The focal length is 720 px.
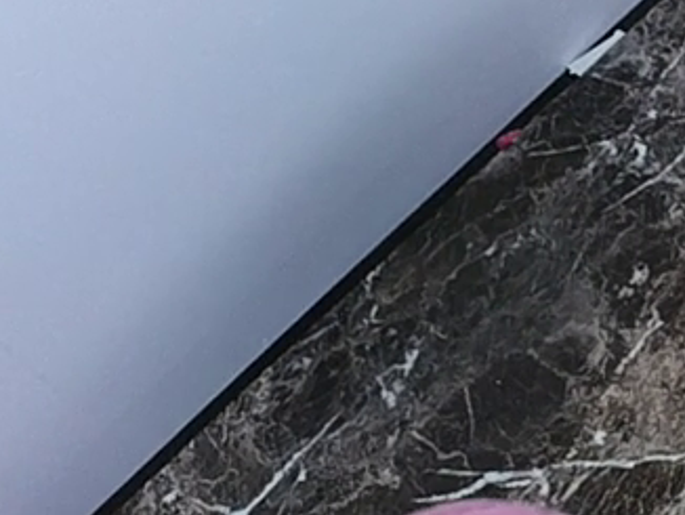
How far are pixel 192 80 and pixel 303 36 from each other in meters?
0.08

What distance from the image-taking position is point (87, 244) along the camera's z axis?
0.46m

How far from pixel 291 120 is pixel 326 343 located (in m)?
0.16

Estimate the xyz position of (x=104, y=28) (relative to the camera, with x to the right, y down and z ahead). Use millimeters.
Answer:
(-145, -132, 400)

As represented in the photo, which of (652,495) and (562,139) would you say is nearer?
(652,495)

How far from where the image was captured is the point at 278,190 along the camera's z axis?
20.08 inches

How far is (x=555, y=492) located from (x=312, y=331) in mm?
228

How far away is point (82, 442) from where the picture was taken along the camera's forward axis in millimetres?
521

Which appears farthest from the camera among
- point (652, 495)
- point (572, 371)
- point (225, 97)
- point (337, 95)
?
point (337, 95)

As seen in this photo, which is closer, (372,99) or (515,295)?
(515,295)

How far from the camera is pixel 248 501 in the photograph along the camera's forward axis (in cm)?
46.9

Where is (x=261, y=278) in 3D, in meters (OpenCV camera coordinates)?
(-0.060, 0.016, 0.536)

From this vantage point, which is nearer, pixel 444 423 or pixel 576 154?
pixel 444 423

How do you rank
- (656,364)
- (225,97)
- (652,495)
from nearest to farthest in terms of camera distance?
(652,495) → (656,364) → (225,97)

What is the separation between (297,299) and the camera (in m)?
0.56

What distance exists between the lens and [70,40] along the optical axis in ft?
1.29

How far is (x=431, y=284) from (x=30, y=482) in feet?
1.14

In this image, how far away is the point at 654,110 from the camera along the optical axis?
492mm

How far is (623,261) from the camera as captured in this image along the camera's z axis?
0.43 metres

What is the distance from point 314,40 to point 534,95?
218 mm

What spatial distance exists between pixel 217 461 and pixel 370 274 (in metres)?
0.18

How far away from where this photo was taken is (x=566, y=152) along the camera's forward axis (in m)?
0.51

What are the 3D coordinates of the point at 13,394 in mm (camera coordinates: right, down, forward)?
(-236, 99, 475)
